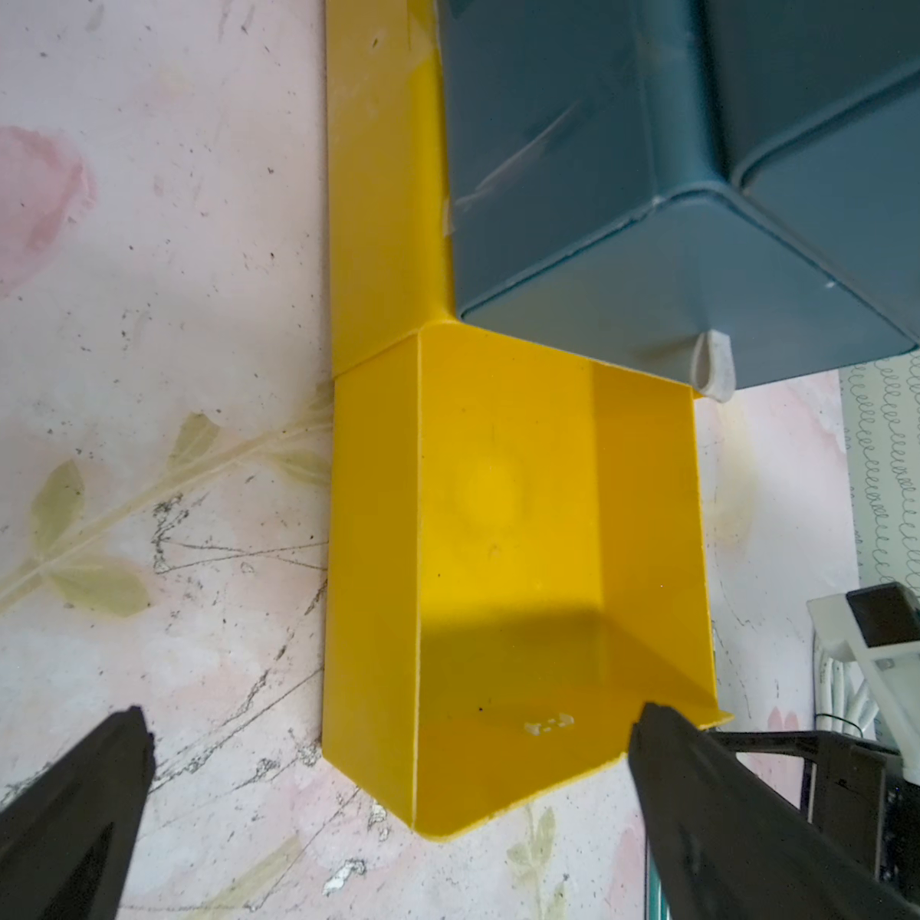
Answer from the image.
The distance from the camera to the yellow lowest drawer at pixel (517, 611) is 25.9 centimeters.
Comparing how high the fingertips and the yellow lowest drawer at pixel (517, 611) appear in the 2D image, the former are lower.
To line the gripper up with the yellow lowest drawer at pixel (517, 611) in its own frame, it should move 6.3 centimeters right and 9.7 centimeters down.
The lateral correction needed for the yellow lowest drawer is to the right.
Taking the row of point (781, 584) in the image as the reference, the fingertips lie below it.
